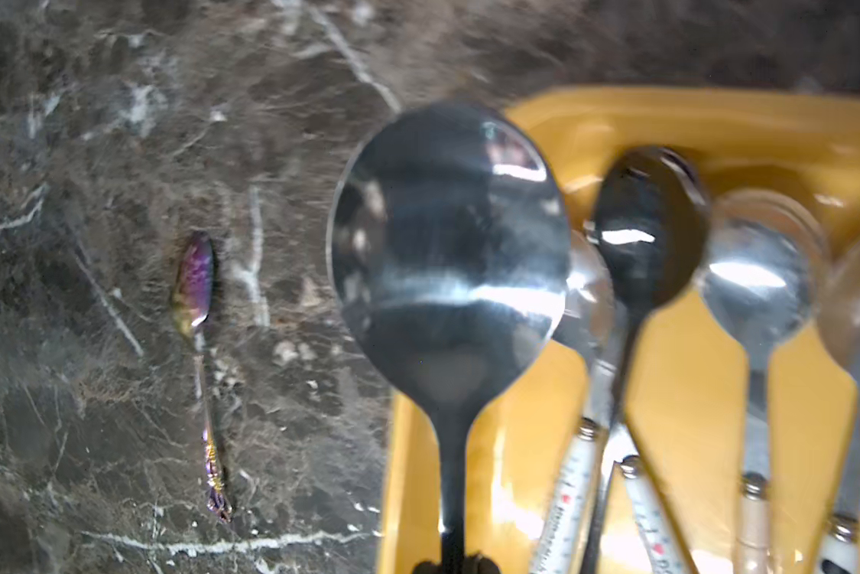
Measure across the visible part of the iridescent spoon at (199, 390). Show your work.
Physical span ≈ 15.9 cm
Edges: (189, 240), (208, 508)
Apparent span = √((208 - 189)² + (508 - 240)²) = 269 px
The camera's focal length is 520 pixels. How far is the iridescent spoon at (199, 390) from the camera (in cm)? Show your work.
Distance from the camera = focal length · physical span / apparent span = 520 · 15.9 / 269 = 30.7 cm
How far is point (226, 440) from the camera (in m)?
0.31
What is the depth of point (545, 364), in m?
0.21
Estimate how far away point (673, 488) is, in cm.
19.4
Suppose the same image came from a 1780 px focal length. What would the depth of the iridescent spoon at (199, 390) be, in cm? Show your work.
Distance from the camera = focal length · physical span / apparent span = 1780 · 15.9 / 269 = 105.2 cm
